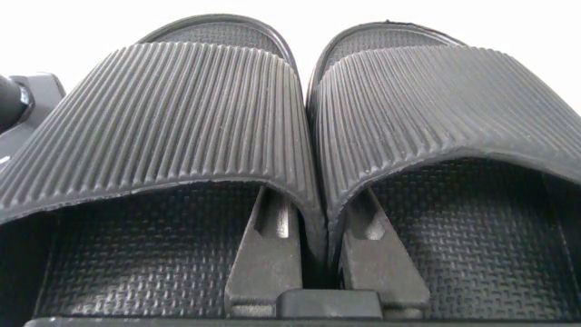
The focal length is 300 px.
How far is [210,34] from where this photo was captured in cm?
15.2

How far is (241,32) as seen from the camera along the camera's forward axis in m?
0.15

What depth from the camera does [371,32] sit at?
0.554 feet

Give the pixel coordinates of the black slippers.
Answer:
(182,109)
